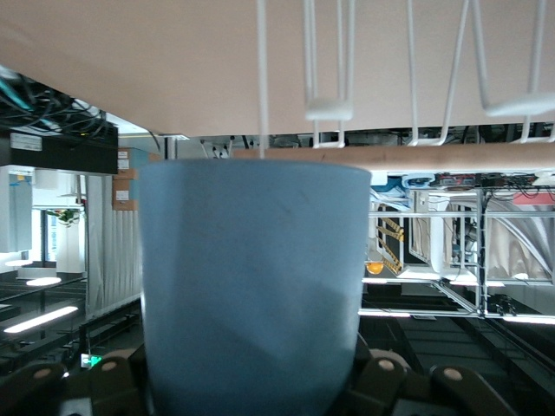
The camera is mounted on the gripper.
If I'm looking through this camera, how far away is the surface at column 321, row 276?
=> 9.9 centimeters
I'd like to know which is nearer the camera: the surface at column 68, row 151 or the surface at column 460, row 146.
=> The surface at column 460, row 146
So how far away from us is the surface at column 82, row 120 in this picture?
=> 69.2 centimeters
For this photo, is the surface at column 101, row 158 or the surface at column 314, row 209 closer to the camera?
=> The surface at column 314, row 209
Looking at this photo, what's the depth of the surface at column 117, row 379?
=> 10.3 centimeters
